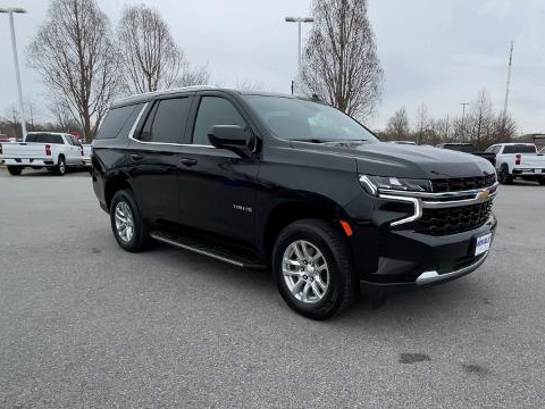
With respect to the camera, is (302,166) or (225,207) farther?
(225,207)

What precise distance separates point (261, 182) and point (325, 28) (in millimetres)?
24755

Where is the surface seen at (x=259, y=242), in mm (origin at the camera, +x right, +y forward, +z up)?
(-116, 3786, -341)

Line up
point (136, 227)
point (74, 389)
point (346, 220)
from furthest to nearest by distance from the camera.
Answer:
1. point (136, 227)
2. point (346, 220)
3. point (74, 389)

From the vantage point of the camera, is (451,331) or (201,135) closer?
(451,331)

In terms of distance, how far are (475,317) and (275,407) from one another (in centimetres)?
208

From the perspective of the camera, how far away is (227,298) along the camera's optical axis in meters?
4.01

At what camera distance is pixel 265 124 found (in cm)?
383

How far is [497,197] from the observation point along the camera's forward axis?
40.5ft

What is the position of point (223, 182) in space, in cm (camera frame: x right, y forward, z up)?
(-47, 401, 21)

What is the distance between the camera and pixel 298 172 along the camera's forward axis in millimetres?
3387

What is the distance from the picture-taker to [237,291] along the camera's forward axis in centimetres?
418

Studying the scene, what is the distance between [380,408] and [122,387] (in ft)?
5.06

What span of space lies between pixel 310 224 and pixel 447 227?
105cm

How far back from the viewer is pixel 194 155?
4.31 m

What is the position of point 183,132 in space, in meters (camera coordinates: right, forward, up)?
(-0.96, 4.59, 0.78)

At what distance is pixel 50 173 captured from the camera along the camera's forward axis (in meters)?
20.4

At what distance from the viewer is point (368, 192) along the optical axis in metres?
3.01

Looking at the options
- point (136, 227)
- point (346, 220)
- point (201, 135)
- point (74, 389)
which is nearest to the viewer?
point (74, 389)

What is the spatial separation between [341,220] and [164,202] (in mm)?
2420

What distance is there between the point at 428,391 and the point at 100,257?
4298mm

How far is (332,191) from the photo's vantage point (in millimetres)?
3152

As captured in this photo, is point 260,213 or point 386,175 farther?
point 260,213
